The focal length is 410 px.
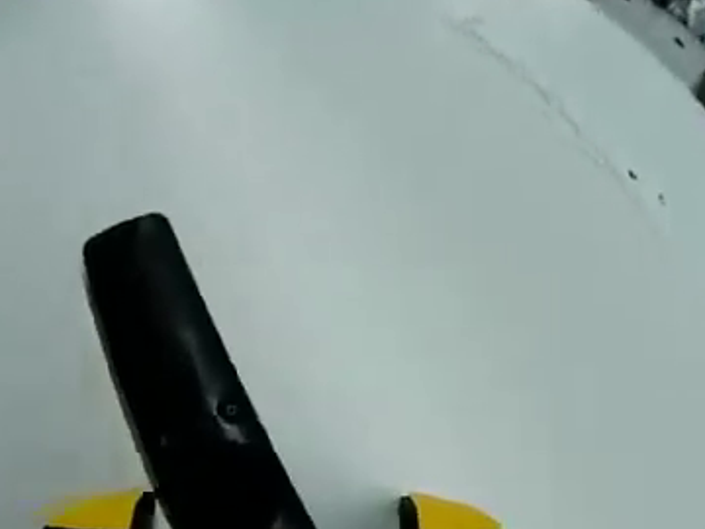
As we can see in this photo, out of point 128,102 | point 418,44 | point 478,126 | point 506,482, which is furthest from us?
point 418,44

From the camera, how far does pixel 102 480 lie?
0.353 ft

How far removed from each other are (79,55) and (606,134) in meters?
0.42

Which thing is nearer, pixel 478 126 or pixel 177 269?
pixel 177 269

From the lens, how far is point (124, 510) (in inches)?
2.97

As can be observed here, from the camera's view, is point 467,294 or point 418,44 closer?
point 467,294

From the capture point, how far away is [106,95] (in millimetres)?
202

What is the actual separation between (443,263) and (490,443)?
80mm

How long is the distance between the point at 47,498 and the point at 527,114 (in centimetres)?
35.0

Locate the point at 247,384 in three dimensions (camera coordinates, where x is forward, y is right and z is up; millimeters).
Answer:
(138, -36, -43)

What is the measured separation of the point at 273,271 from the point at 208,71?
0.15 m

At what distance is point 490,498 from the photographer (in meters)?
0.13

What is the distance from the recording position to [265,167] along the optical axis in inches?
7.52

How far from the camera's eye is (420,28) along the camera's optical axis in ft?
1.01

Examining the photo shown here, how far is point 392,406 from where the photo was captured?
14.5 cm

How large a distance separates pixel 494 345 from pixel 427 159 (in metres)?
0.10

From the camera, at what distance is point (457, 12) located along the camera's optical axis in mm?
353

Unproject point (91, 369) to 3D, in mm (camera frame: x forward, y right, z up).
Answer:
(127, -95, -38)

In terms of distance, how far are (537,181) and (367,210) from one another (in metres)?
0.12

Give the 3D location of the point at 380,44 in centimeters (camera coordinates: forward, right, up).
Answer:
(27.9, 2.8, 16.4)

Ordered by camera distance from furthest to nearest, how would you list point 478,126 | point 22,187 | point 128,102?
point 478,126 → point 128,102 → point 22,187

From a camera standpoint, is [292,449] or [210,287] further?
[210,287]

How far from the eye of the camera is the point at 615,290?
0.20 metres
